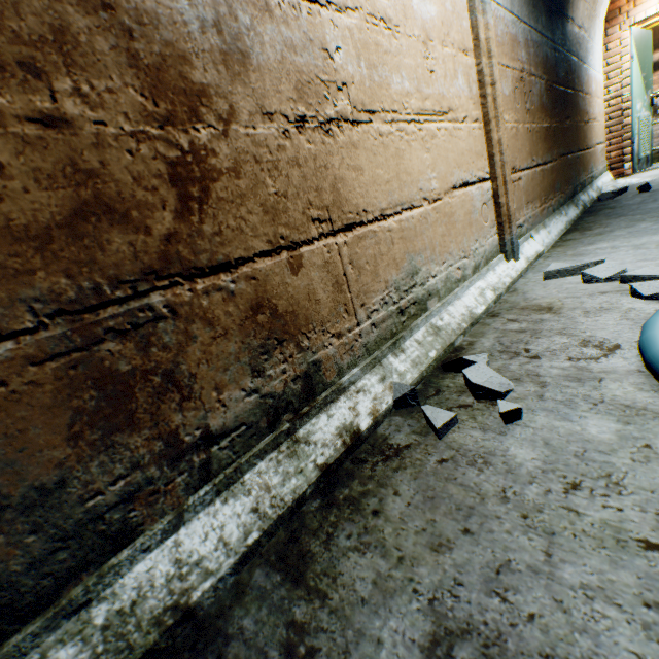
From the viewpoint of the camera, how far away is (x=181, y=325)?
72 centimetres

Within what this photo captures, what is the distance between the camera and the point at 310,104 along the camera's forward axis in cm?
97

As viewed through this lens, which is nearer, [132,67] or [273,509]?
[132,67]

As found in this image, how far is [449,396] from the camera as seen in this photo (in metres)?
1.11

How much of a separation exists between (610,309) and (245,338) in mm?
1476

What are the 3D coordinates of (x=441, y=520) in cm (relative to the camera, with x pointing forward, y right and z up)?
(70, 24, -41)

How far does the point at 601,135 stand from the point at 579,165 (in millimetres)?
2205

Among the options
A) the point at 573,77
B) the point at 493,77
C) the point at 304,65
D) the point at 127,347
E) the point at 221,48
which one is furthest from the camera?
the point at 573,77

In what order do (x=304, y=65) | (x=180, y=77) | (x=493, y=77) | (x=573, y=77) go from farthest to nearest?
(x=573, y=77)
(x=493, y=77)
(x=304, y=65)
(x=180, y=77)

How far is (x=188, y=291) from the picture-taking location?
731mm

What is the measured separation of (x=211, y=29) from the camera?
2.50 ft

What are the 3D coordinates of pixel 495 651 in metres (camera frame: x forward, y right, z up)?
(0.48, 0.24, -0.47)

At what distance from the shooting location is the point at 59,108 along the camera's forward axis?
57cm

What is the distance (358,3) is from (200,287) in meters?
1.15

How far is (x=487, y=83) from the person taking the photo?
5.99 ft

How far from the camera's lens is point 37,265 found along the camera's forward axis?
0.55 metres

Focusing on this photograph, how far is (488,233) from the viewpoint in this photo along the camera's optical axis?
6.42 ft

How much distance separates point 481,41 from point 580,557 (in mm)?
2300

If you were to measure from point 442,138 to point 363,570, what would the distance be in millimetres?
1700

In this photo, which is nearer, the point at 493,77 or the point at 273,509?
the point at 273,509

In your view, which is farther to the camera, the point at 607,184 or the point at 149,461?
the point at 607,184

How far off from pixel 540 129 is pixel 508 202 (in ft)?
4.20

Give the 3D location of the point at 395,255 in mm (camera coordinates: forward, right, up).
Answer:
(1289, 260, 288)
